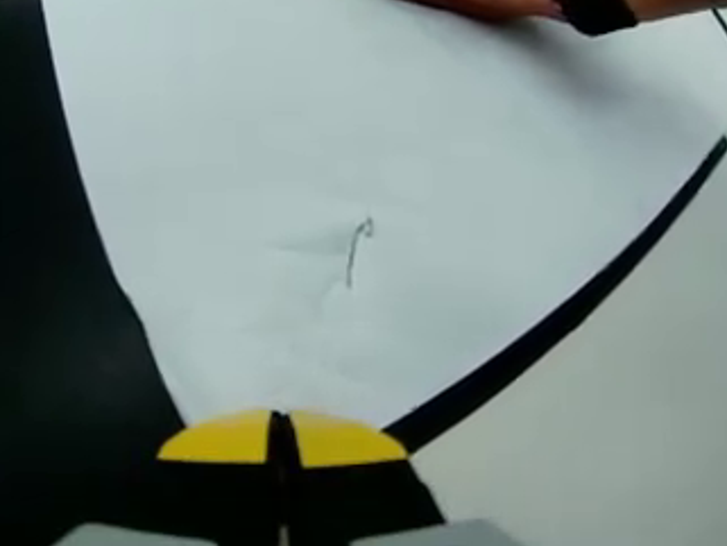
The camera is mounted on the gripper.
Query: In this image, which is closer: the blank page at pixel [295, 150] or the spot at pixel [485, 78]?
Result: the blank page at pixel [295, 150]
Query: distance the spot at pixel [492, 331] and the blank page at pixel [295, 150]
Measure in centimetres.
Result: 9.7 cm
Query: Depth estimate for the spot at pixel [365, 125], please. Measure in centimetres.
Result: 18.7 cm
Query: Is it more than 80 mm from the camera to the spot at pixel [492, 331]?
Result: yep
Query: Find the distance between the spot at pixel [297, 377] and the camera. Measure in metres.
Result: 0.134 m
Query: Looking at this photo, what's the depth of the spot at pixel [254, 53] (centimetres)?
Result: 19.9 cm
